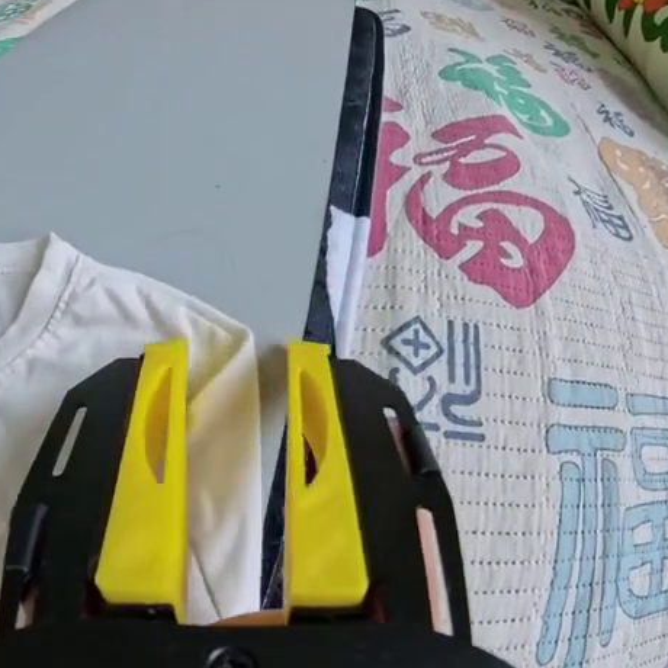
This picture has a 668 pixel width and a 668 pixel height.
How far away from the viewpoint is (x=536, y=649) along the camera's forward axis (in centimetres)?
30.0

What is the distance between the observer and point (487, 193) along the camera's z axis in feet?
1.846

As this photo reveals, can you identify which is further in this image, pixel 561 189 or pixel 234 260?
pixel 561 189

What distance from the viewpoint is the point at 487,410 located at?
0.403m

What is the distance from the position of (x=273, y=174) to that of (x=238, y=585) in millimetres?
449

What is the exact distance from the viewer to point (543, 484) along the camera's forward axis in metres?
0.377

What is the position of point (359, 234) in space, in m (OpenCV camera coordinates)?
(0.031, -0.115, 0.476)

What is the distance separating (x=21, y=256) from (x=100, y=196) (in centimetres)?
12.6

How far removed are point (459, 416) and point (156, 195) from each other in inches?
16.59

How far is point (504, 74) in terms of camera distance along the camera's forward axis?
80.1cm

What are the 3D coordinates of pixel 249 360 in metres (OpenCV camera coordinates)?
(-0.074, 0.023, 0.353)

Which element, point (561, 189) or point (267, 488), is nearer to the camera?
point (267, 488)

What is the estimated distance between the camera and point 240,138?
524 mm

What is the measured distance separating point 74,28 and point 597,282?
4.083ft

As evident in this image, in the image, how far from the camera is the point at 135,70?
61.5 centimetres

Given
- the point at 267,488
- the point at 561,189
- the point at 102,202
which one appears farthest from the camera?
the point at 561,189

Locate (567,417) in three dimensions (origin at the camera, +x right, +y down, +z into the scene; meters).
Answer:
(0.257, 0.085, 0.416)

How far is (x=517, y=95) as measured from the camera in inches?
29.89

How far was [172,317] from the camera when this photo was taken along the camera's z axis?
14.65 inches

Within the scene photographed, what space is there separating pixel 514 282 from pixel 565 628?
1.245 ft

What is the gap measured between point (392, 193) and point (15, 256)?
479 millimetres

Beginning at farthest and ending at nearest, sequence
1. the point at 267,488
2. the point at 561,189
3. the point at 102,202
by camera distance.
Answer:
the point at 561,189, the point at 102,202, the point at 267,488

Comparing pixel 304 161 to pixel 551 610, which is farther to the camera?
pixel 304 161
